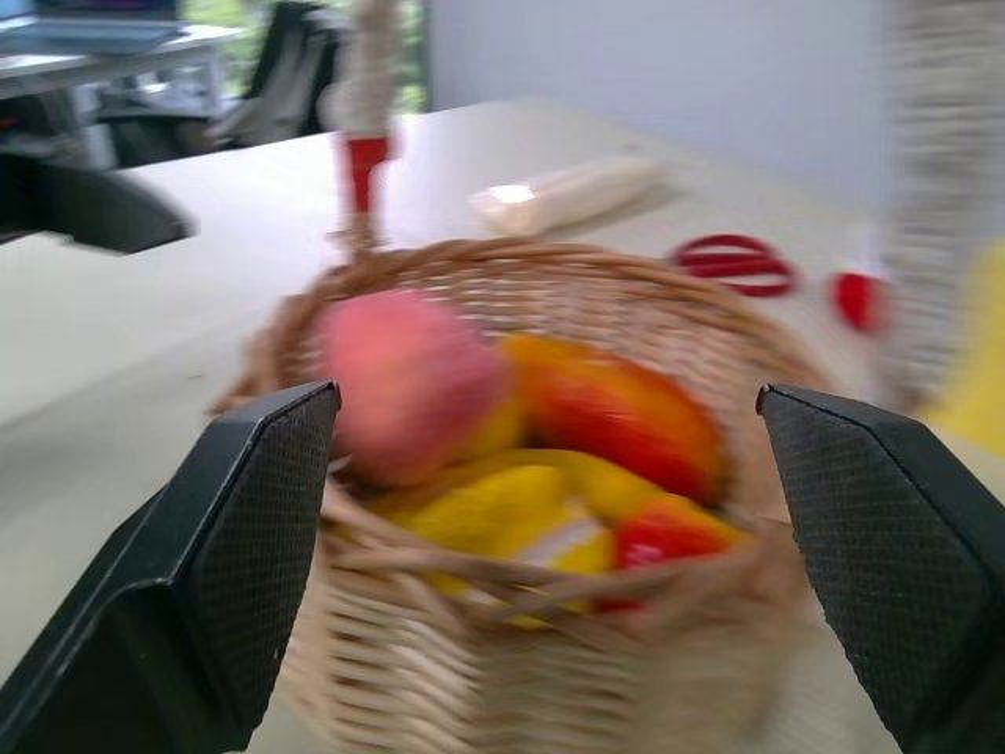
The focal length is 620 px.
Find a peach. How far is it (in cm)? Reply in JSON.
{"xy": [405, 384], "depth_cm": 20.6}
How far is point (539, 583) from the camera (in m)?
0.134
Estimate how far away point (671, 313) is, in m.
0.277
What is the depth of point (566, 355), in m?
0.284
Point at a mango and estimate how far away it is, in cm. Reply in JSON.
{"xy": [605, 402], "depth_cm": 26.5}
